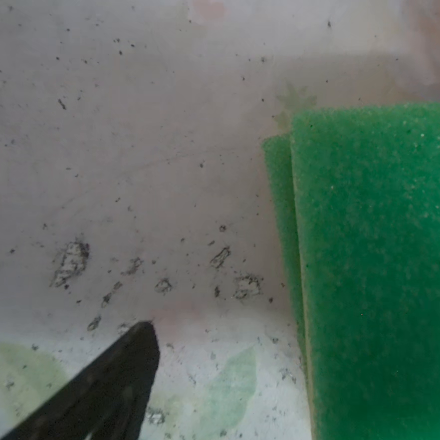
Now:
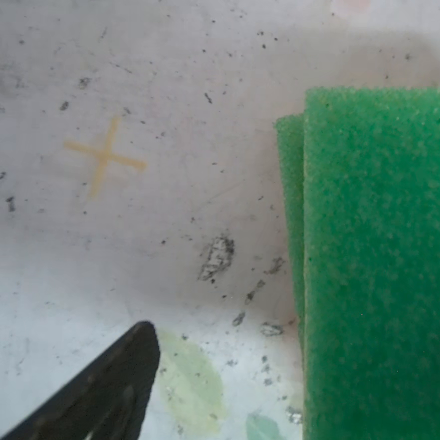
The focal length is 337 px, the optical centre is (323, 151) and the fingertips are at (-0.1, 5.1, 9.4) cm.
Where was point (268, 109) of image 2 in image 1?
[125, 112]
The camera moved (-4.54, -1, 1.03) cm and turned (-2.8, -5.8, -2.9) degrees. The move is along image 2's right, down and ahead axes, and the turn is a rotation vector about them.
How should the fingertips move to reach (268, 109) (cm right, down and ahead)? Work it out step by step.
In image 1: (125, 112)
Lens distortion: small
Corrected for the turn = (125, 112) rotated by (2.8, 5.8, 2.9) degrees = (170, 89)
Disparity in x = 170 - 268 = -98 px
Pixels from centre = 170 - 323 = -153 px
Depth = (focal length * move right - pixels from centre * move ahead) / disparity = (337 * (-4.54) - (-153) * 1.03) / (-98) = (-1529.98 - (-157.59)) / (-98) = -1372.39 / (-98) = 14.0 cm
Right of the camera = (x - centre x) * depth / focal length = (268 - 323) * 14.0 / 337 = -2.3 cm
Down from the camera = (y - centre y) * depth / focal length = (109 - 151) * 14.0 / 337 = -1.7 cm
From the fingertips = (right, down, depth) - fingertips = (-2.3, -1.7, 14.0) - (-0.1, 5.1, 9.4) = (-2.2, -6.8, 4.6) cm
Is that point where the fingertips would close? no
